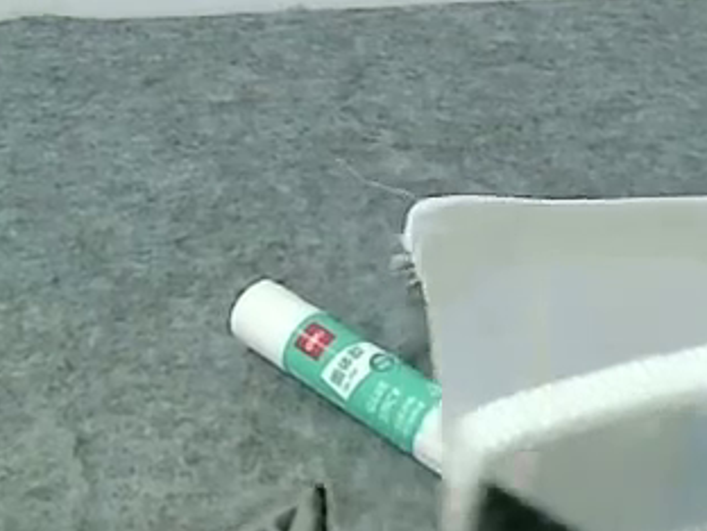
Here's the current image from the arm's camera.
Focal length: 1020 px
- I'm wondering how far the spot at pixel <363, 498> is from the spot at pixel <259, 314>. Use metres. A rough figure will do.
- 0.05 m.
- Let me know the depth of the spot at pixel <297, 248>. Use metres. A rough figure will do.
- 0.29 m.
- What's the camera's distance to the spot at pixel <259, 314> in metres? A rough figure will do.
- 0.25 m.
- Say the depth of the spot at pixel <7, 470>. Use metres. A rough figure will do.
- 0.24 m.
- Quick one: depth of the spot at pixel <30, 282> in metres? A rough figure will do.
- 0.29 m.
